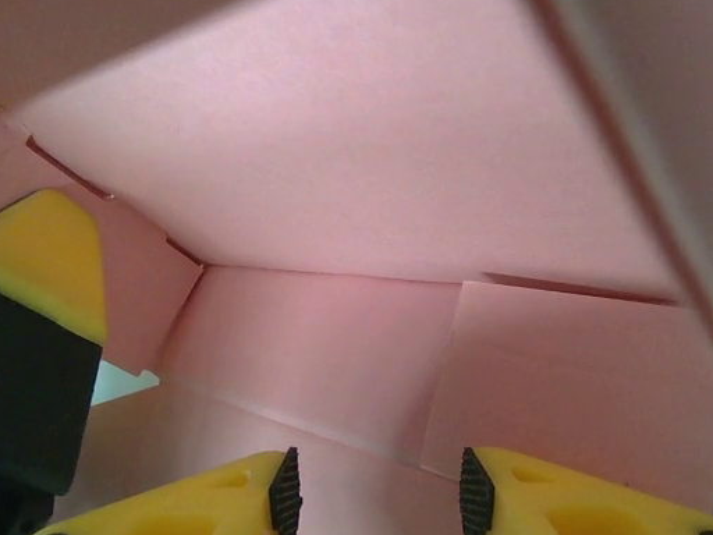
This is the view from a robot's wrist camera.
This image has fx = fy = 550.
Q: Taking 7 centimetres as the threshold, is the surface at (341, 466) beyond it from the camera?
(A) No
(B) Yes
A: (B)
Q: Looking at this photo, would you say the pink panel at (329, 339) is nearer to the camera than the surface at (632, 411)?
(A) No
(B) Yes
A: (A)
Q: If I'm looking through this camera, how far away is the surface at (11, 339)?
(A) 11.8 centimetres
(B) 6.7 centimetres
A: (A)
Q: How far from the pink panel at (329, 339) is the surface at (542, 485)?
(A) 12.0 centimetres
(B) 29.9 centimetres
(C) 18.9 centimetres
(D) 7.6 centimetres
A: (D)
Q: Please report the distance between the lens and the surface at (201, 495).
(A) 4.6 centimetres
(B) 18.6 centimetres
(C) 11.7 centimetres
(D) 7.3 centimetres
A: (D)
